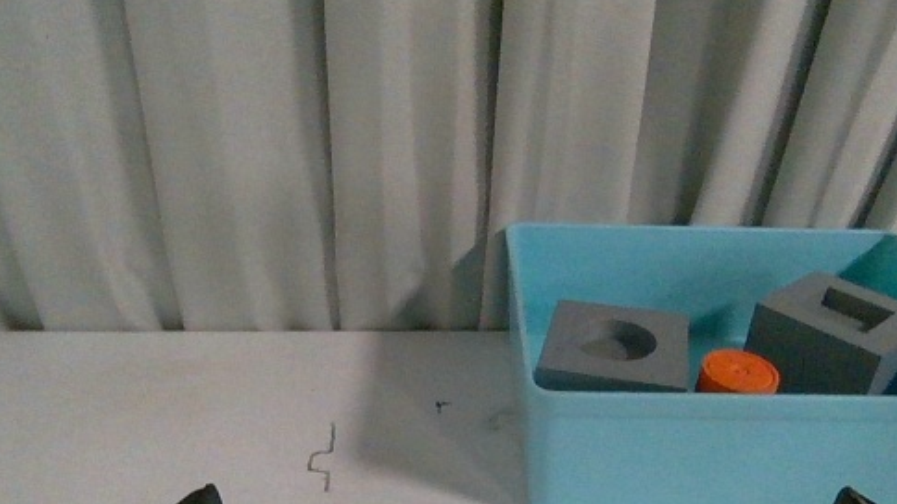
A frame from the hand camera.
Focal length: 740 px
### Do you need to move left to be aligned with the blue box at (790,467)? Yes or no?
no

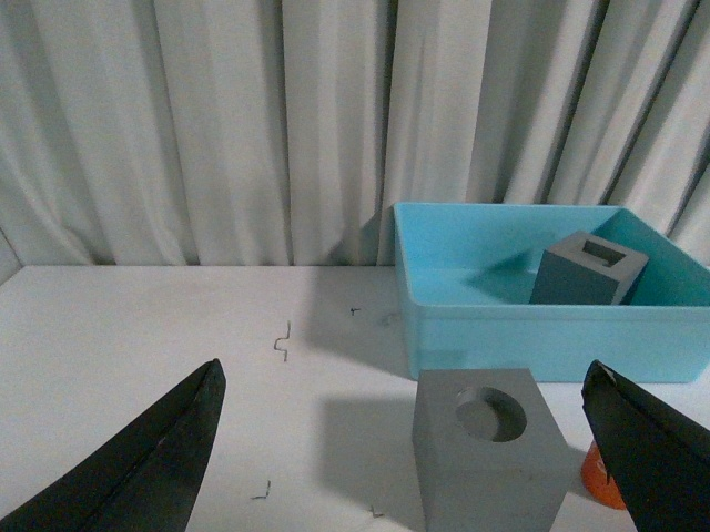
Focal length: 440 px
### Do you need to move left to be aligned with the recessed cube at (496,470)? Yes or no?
no

